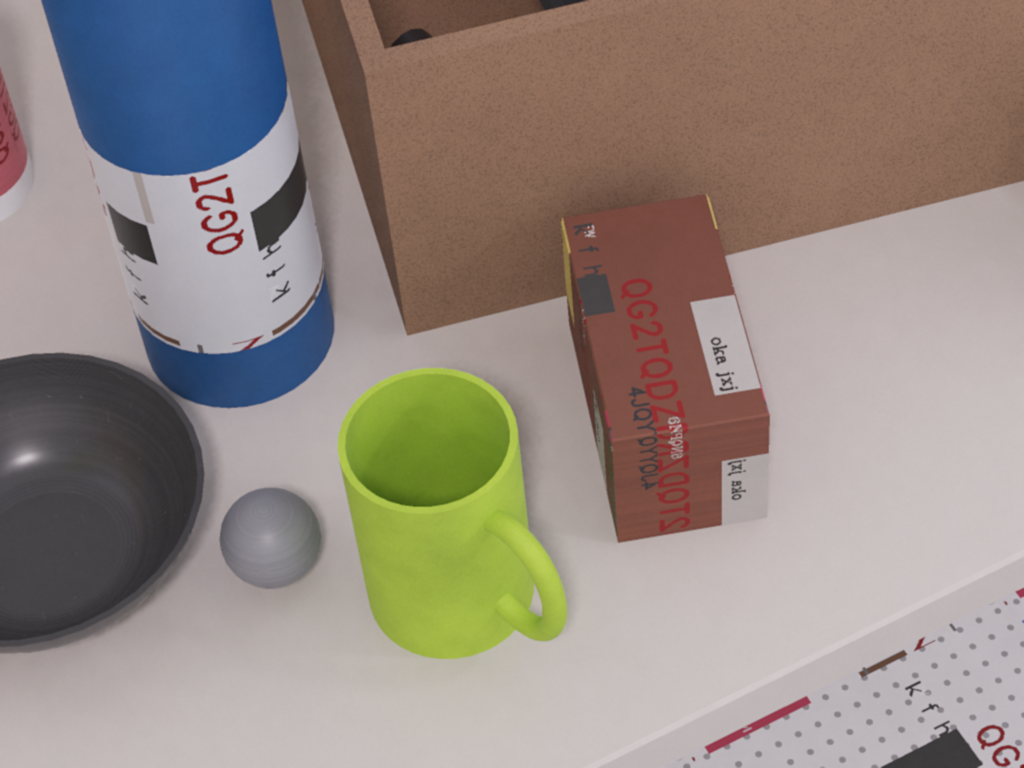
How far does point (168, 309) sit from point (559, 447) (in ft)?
0.59

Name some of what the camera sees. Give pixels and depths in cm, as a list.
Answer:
- box (666,368): 101.1 cm

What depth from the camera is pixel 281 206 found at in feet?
3.38

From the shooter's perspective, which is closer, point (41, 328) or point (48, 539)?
point (48, 539)

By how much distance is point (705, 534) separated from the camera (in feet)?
3.44

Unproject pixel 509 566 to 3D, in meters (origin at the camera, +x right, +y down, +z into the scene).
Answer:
(-0.001, 0.074, 0.990)

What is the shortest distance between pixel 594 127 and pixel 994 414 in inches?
8.54

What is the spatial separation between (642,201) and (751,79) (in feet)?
0.26

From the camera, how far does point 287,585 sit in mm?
1035

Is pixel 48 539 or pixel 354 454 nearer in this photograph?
pixel 354 454

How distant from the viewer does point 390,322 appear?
3.717 feet

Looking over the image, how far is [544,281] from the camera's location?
44.23 inches

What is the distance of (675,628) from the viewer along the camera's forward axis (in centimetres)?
102.2

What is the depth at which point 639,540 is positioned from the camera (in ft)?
3.44

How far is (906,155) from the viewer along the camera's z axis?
1123 mm

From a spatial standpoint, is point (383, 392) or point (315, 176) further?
point (315, 176)

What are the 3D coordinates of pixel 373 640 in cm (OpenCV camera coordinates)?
(-5.8, 10.8, 102.8)

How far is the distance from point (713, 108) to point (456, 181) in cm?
11.6
